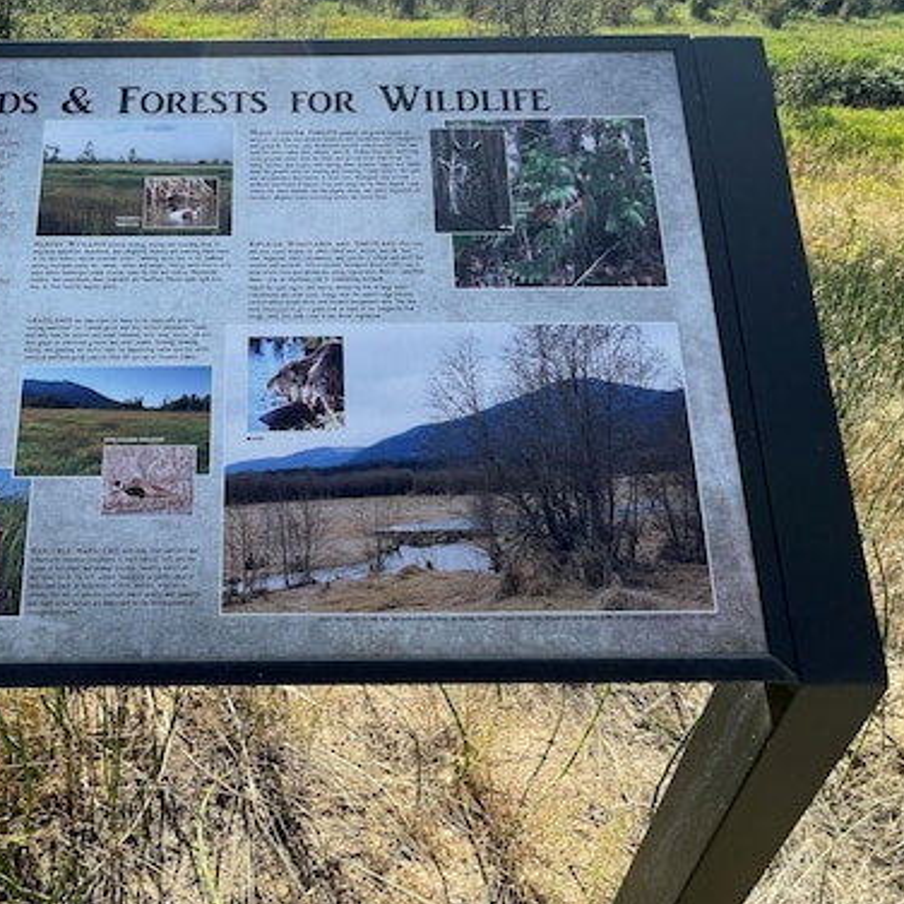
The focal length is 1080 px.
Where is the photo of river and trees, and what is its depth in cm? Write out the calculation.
Position in the image: (472, 477)
Opposite edges: (227, 501), (688, 453)
Size in the image = sqrt((688 - 227)^2 + (501 - 453)^2) = 463 px
True size: about 41.6 cm
Distance = focal length * true size / size in the image = 1080 * 41.6 / 463 = 97.0 cm
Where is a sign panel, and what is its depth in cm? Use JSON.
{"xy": [234, 369], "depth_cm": 99.4}
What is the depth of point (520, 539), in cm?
95.5
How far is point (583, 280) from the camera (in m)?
1.020
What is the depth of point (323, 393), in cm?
98.3
